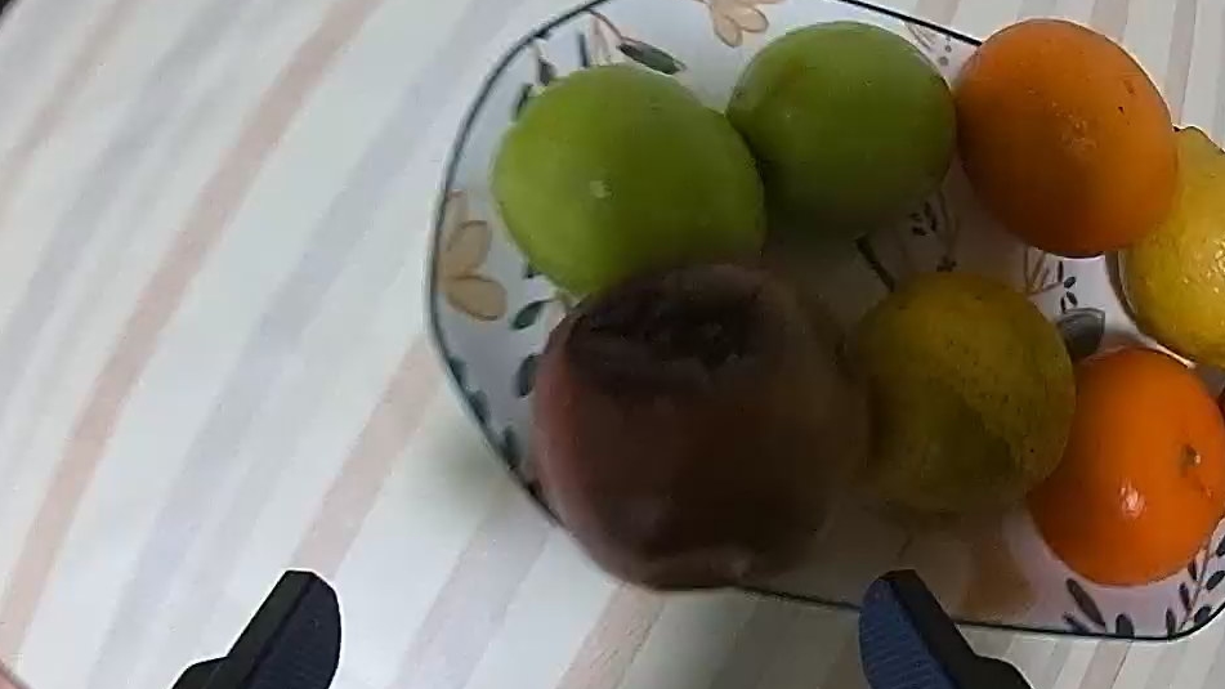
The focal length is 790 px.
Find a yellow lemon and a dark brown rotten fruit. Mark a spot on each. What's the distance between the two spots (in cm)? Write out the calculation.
Yellow lemon: at (1223, 256), depth ≈ 15.2 cm
Dark brown rotten fruit: at (694, 424), depth ≈ 12.6 cm
Offset in the image plane ≈ 14.7 cm
Depth offset = 15.2 - 12.6 = 2.6 cm
Total distance = √(offset in the image plane² + depth offset²) = √(14.7² + 2.6²) = 14.9 cm
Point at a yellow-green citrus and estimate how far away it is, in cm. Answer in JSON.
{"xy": [965, 392], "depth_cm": 14.3}
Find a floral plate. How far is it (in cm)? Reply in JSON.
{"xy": [669, 5], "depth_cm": 19.6}
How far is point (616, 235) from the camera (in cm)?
15.0
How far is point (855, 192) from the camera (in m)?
0.162
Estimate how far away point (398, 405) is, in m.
0.201
